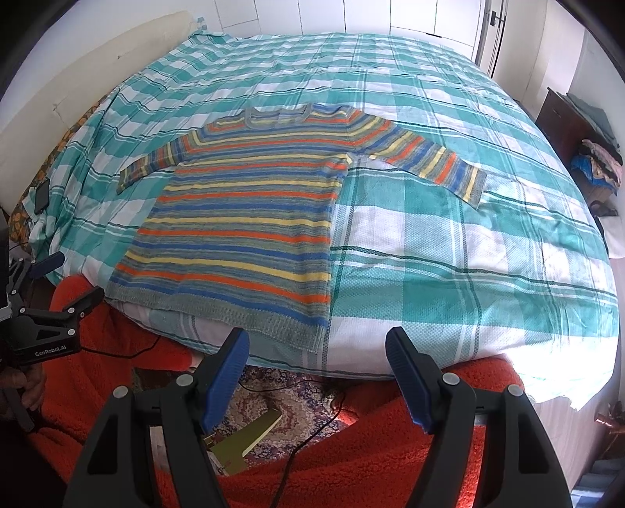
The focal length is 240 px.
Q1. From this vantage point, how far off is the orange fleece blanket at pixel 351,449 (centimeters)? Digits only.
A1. 18.8

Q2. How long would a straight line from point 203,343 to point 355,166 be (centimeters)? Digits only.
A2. 37.3

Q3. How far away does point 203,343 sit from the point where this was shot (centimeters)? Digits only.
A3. 30.2

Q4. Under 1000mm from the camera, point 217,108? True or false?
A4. true

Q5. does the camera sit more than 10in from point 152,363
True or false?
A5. true

